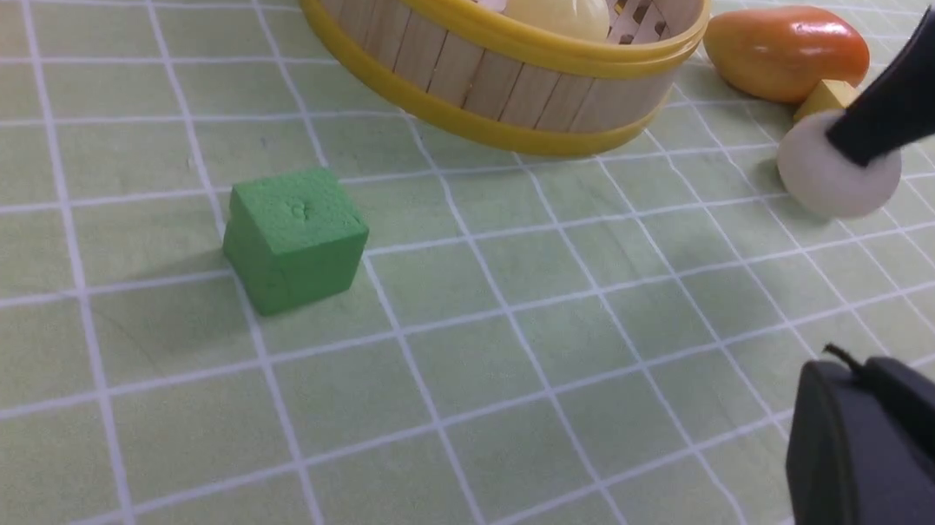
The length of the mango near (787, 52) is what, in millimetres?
107 millimetres
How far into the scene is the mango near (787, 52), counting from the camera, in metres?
0.508 metres
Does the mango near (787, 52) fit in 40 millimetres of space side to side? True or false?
false
